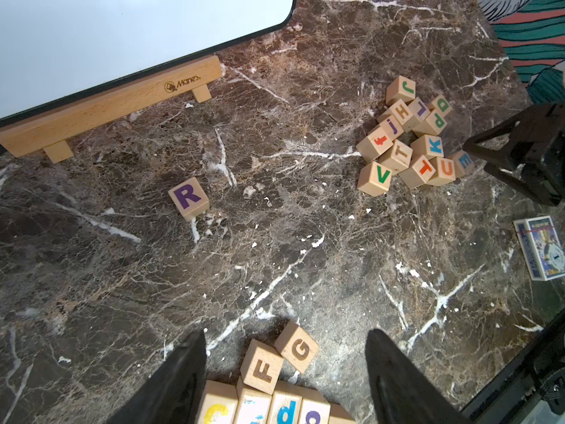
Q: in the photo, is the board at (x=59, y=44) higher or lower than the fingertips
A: higher
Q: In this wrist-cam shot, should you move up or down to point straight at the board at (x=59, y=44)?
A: up
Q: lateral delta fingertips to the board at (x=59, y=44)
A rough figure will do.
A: left by 172 mm
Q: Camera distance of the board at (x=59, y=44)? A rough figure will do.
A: 182 mm
